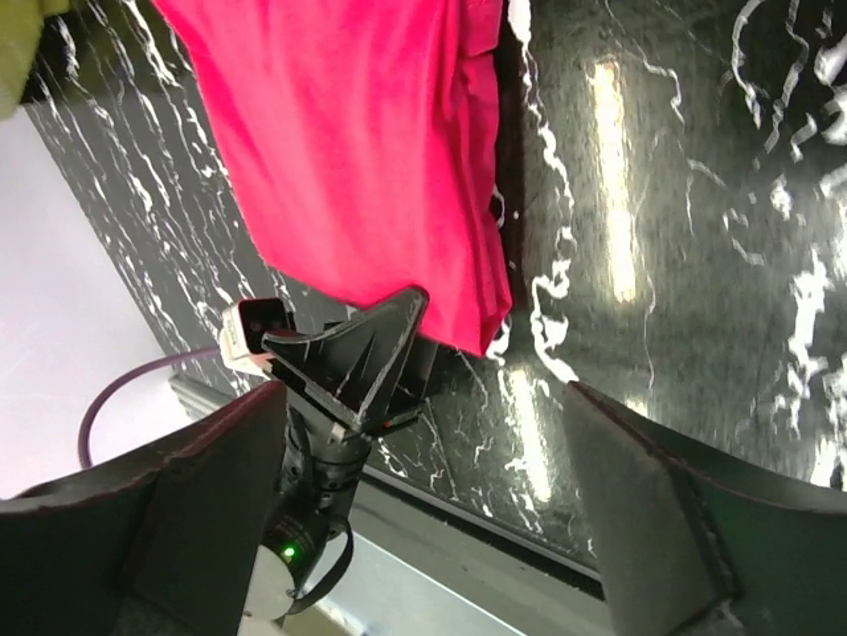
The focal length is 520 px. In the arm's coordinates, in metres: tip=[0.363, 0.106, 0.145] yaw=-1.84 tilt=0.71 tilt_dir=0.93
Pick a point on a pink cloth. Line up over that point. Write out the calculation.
Pink cloth: at (351, 109)
Where the gripper would land: (610, 228)
Error right in the picture ≈ -0.120 m
Error up in the picture ≈ 0.041 m
Picture right, in the arm's axes = (cos(yaw), sin(yaw)) = (cos(-1.84), sin(-1.84)) = (-0.266, -0.964)
Picture up, in the arm's axes = (-sin(yaw), cos(yaw)) = (0.964, -0.266)
Move = error right × picture right + error up × picture up = -0.120 × (-0.266, -0.964) + 0.041 × (0.964, -0.266) = (0.071, 0.105) m
Goal = tip + move = (0.363, 0.106) + (0.071, 0.105) = (0.434, 0.211) m
Length of the move = √(0.071² + 0.105²) = 0.127 m
Lined up before the move (within 0.02 m)? 0.127 ≥ 0.02, so no
